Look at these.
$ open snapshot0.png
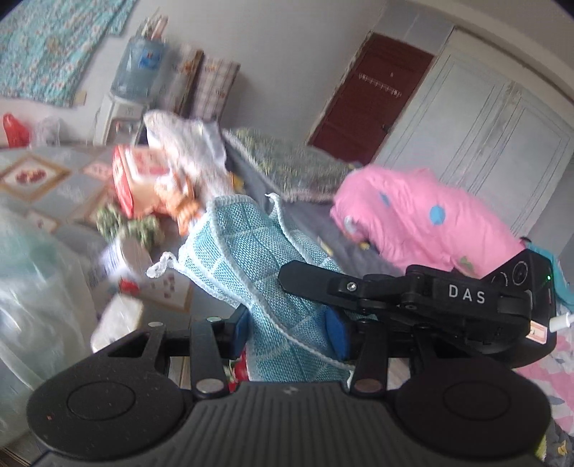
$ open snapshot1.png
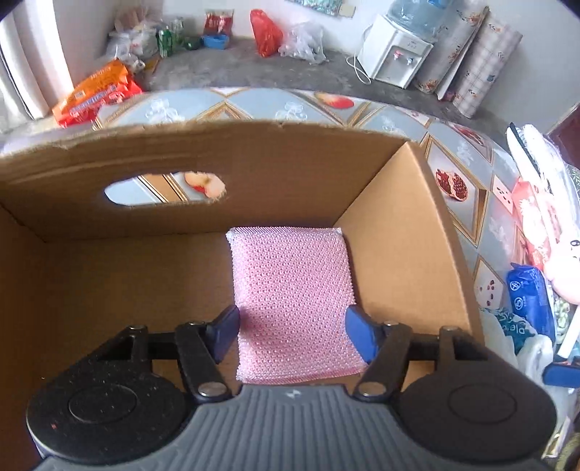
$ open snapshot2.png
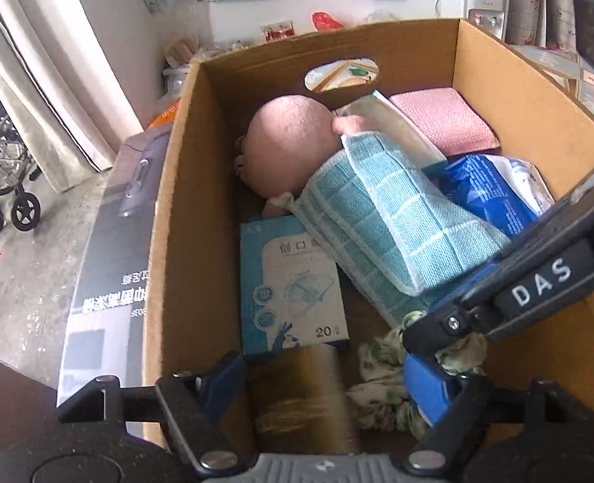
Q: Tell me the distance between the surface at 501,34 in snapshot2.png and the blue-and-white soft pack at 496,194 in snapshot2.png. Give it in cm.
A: ~174.3 cm
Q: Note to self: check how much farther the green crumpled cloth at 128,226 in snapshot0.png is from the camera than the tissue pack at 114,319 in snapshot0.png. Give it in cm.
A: ~13.6 cm
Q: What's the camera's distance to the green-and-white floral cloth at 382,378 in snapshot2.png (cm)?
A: ~18.9 cm
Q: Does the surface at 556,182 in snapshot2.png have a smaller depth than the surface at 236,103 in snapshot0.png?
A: Yep
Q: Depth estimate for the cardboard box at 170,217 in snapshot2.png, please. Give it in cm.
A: ~18.9 cm
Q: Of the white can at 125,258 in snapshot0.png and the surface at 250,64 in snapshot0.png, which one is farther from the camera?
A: The surface at 250,64 in snapshot0.png
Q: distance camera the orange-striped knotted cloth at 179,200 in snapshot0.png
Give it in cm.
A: ~34.6 cm
